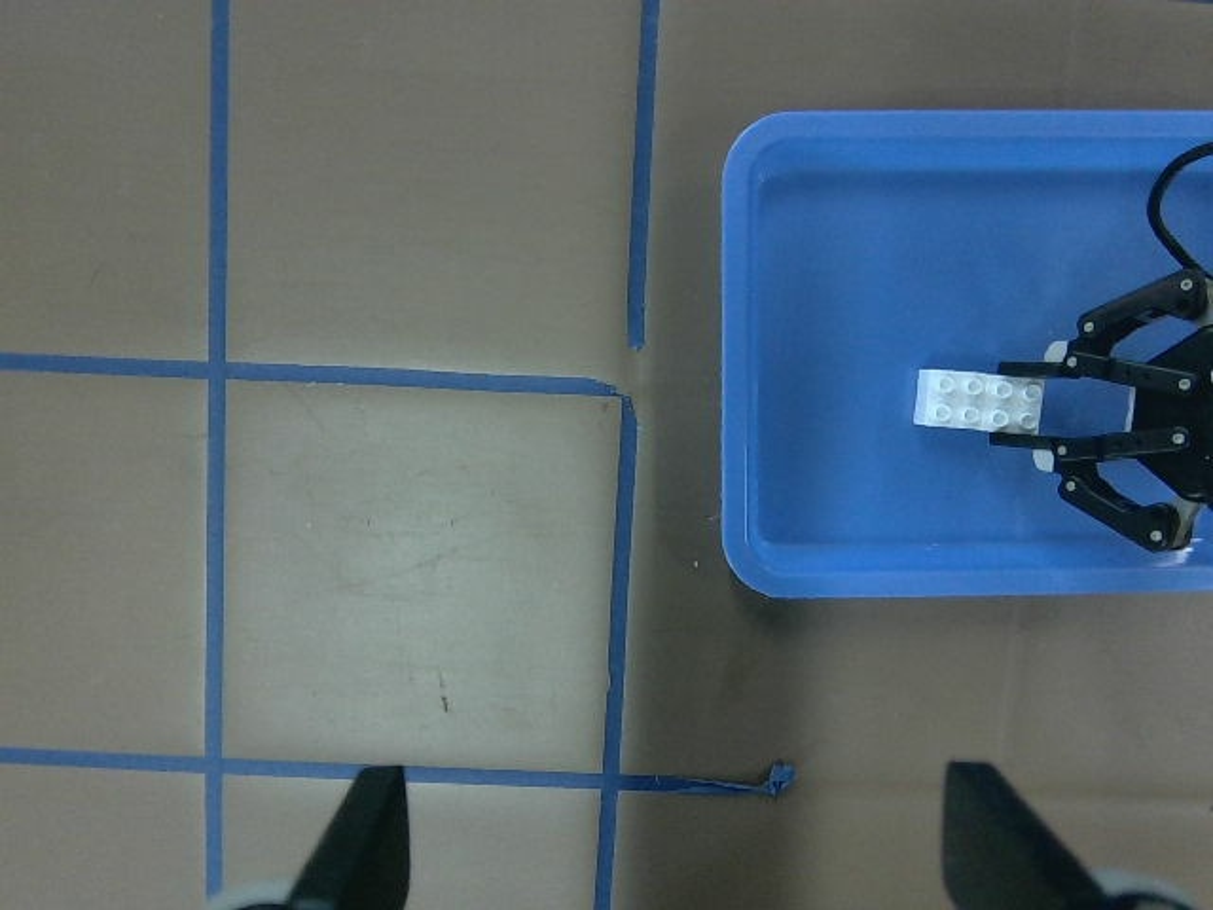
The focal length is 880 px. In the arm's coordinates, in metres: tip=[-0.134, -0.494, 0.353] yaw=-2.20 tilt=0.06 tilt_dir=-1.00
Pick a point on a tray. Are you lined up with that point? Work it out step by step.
Tray: at (903, 241)
Going straight down, the gripper lands at: (624, 521)
Gap right in the picture ~ 0.164 m
Gap up in the picture ~ 0.160 m
Picture right, in the arm's axes = (cos(yaw), sin(yaw)) = (cos(-2.20), sin(-2.20)) = (-0.589, -0.808)
Picture up, in the arm's axes = (-sin(yaw), cos(yaw)) = (0.808, -0.589)
Move = gap right * picture right + gap up * picture up = 0.164 * (-0.589, -0.808) + 0.160 * (0.808, -0.589) = (0.033, -0.227) m
Goal = tip + move = (-0.134, -0.494) + (0.033, -0.227) = (-0.101, -0.721) m
Distance to move = sqrt(0.033**2 + (-0.227)**2) = 0.229 m
Lined up (within 0.02 m)? 0.229 >= 0.02, so no
